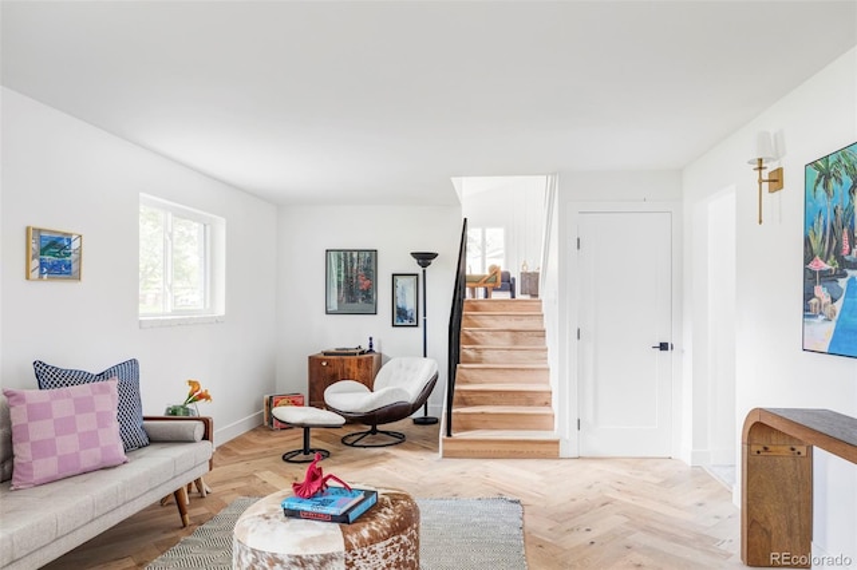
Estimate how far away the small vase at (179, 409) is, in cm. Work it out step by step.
Opposite edges: (165, 410), (198, 410)
True span ≈ 22.0 cm
Apparent span = 198 - 165 = 33 px
Focal length ≈ 630 px
Distance = focal length * true span / apparent span = 630 * 22.0 / 33 = 420.0 cm
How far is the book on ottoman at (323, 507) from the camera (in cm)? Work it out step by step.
Opposite edges: (283, 500), (371, 508)
True span ≈ 34.1 cm
Apparent span = sqrt((371 - 283)^2 + (508 - 500)^2) = 88 px
Distance = focal length * true span / apparent span = 630 * 34.1 / 88 = 244.1 cm
